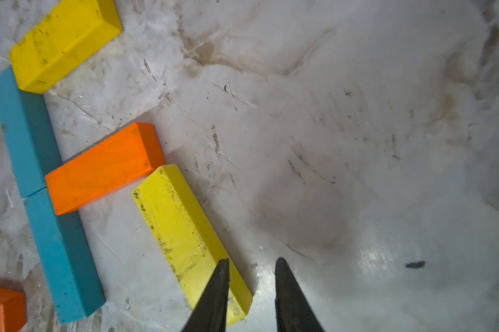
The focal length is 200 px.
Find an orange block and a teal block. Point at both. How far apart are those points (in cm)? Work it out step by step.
Orange block: at (124, 157), depth ~ 12.2 cm
Teal block: at (70, 272), depth ~ 13.7 cm
Difference across the image ~ 8.7 cm
Depth difference = 13.7 - 12.2 = 1.5 cm
Straight-line distance = sqrt(difference across the image**2 + depth difference**2) = sqrt(8.7**2 + 1.5**2) = 8.8 cm
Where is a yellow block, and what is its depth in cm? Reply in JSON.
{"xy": [82, 23], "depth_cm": 12.5}
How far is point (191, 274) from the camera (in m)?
0.112
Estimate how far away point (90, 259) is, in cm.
14.9
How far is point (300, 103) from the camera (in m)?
0.106
